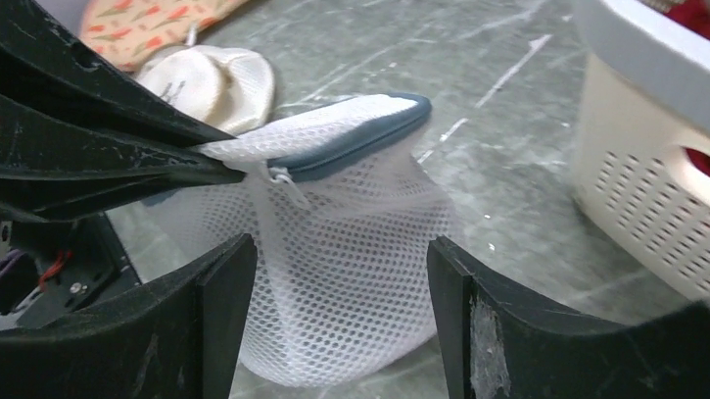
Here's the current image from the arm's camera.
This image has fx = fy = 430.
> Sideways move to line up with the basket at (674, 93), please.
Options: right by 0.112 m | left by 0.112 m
right by 0.112 m
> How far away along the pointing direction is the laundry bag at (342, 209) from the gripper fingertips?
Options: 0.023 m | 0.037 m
0.037 m
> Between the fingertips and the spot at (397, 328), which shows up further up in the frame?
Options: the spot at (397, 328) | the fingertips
the fingertips
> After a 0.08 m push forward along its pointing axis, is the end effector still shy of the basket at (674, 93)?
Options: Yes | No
No
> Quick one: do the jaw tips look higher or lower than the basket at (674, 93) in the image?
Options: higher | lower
lower
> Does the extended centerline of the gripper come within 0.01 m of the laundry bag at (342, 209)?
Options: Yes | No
No
